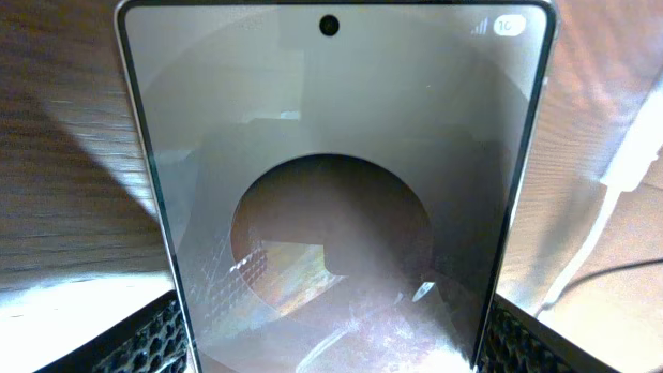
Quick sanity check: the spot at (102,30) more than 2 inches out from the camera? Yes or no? yes
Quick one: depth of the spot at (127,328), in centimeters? roughly 7.3 centimeters
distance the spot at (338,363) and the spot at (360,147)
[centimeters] roughly 6.0 centimeters
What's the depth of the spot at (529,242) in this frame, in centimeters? roughly 35.2 centimeters
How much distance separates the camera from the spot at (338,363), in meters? roughly 0.092 meters
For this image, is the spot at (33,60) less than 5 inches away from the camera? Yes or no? yes
